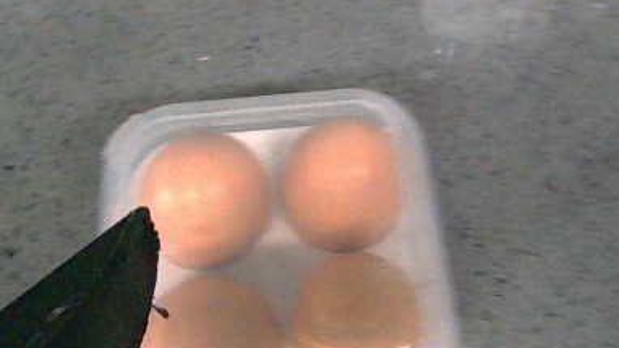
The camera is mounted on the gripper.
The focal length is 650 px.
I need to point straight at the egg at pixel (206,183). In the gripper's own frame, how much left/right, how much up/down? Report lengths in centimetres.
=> Shift 5.5cm to the left and 4.9cm down.
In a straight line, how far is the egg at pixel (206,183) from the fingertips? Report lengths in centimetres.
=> About 10.6cm straight-line.
